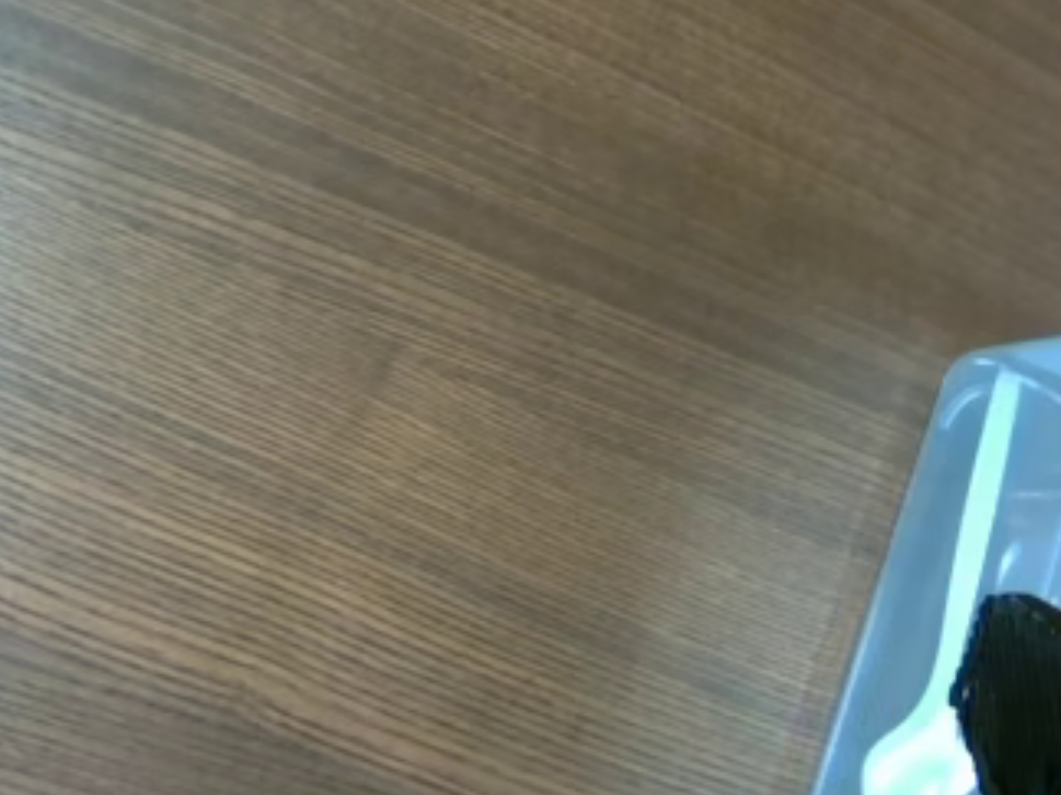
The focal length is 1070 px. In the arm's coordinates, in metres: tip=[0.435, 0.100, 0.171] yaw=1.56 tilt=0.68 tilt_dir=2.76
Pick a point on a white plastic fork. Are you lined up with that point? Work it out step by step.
White plastic fork: at (918, 770)
Spot straight below the gripper: (261, 522)
Gap right in the picture: about 0.194 m
Gap up in the picture: about -0.074 m
Picture right, in the arm's axes = (cos(yaw), sin(yaw)) = (cos(1.56), sin(1.56)) = (0.011, 1.000)
Picture up, in the arm's axes = (-sin(yaw), cos(yaw)) = (-1.000, 0.011)
Move = gap right * picture right + gap up * picture up = 0.194 * (0.011, 1.000) + (-0.074) * (-1.000, 0.011) = (0.076, 0.193) m
Target = tip + move = (0.435, 0.100) + (0.076, 0.193) = (0.511, 0.293) m
Length of the move = sqrt(0.076^2 + 0.193^2) = 0.207 m
Lined up (within 0.02 m)? 0.207 >= 0.02, so no
